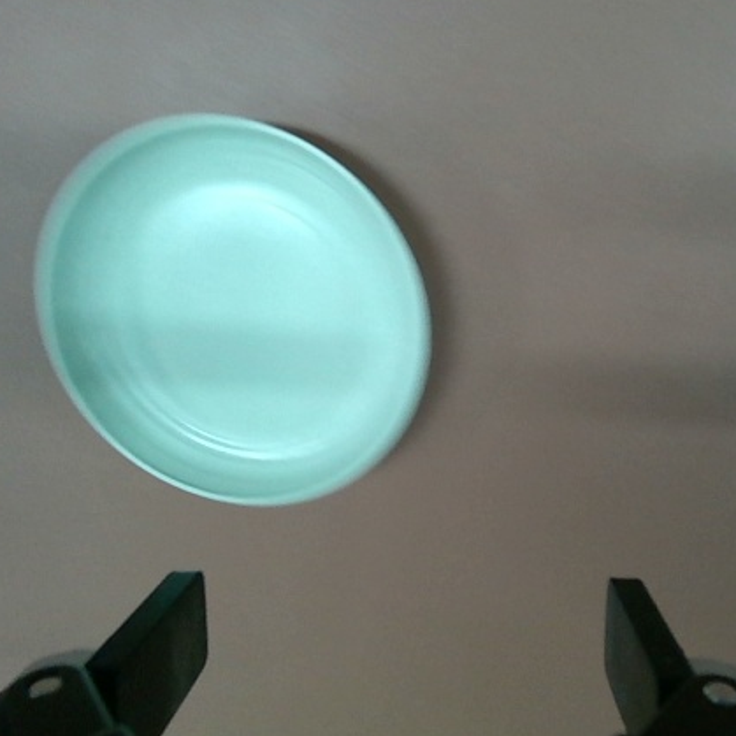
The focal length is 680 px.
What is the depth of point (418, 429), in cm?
37.5
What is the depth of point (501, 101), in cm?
31.9
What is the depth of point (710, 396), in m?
0.354
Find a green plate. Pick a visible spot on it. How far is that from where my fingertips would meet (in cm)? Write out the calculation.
Where the fingertips would meet: pixel (407, 611), depth ≈ 16.4 cm
Green plate: pixel (234, 304), depth ≈ 35.7 cm
Forward = object depth − fingertip depth = 35.7 − 16.4 = 19.3 cm
Right of the fingertips ≈ -10.3 cm
Down from the fingertips ≈ -8.8 cm
Distance = √(forward² + right² + down²) = √(19.3² + (-10.3)² + (-8.8)²) = 23.6 cm
